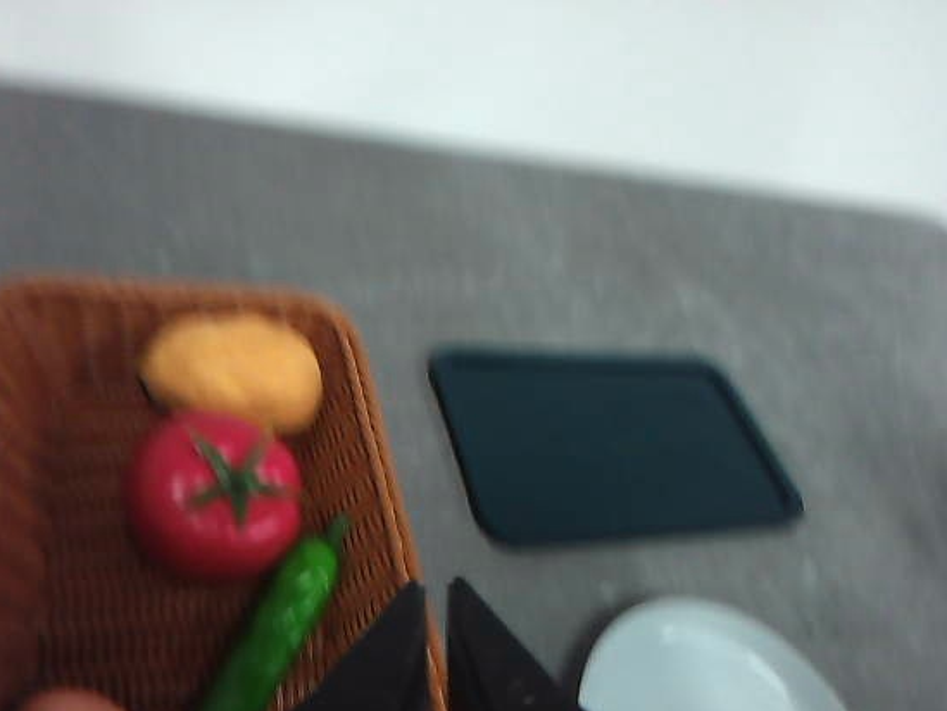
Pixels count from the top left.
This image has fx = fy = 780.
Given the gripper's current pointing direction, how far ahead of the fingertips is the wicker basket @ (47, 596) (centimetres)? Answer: 20.6 centimetres.
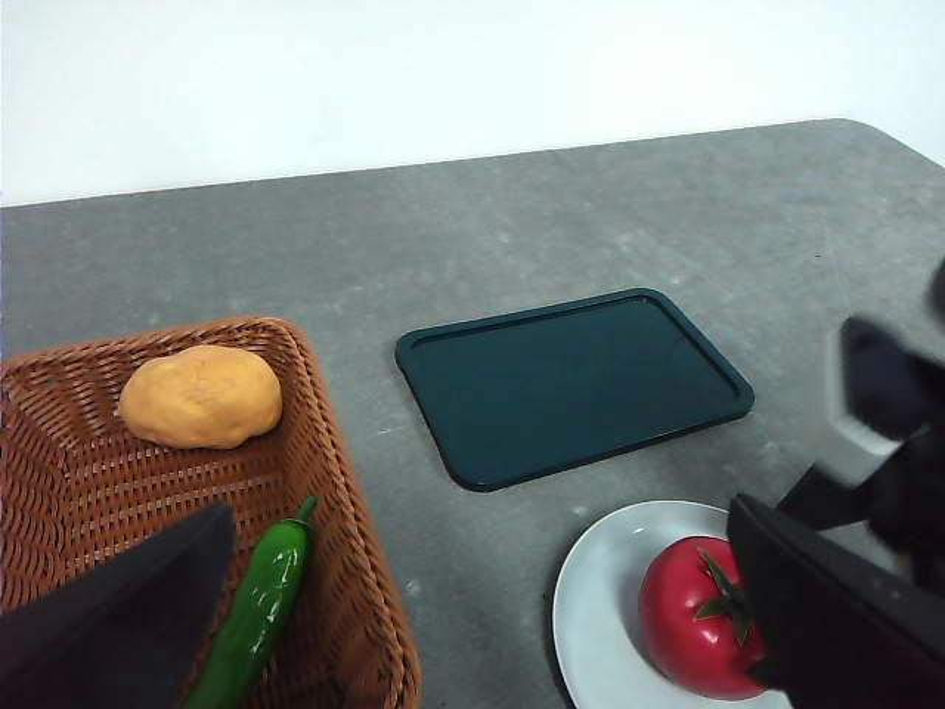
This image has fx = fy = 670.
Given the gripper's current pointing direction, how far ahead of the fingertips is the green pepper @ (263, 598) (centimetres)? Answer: 17.6 centimetres.
